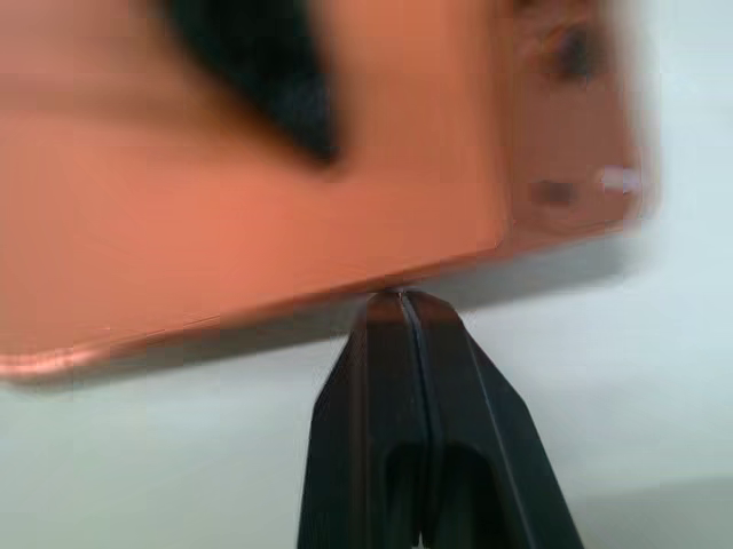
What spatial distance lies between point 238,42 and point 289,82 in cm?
1.3

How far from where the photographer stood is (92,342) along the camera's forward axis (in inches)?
3.73

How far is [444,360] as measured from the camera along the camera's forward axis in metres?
0.07

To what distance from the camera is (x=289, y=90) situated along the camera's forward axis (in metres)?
0.10

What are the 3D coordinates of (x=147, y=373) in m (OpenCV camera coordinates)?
(-0.046, 0.021, 0.097)

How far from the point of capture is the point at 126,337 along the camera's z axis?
3.76 inches

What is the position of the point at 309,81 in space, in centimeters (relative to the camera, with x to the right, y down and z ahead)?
(-1.1, -4.2, 9.8)

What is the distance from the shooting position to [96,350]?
93mm

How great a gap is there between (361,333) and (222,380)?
0.131 ft

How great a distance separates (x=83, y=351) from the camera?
93 millimetres

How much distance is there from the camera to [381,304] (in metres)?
0.08

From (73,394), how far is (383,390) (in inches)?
2.75

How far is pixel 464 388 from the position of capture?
6.4 centimetres

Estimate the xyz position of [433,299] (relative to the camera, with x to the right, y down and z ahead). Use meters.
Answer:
(0.014, 0.005, 0.085)

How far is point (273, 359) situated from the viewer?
9.8 cm

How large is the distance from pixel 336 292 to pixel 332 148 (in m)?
0.03
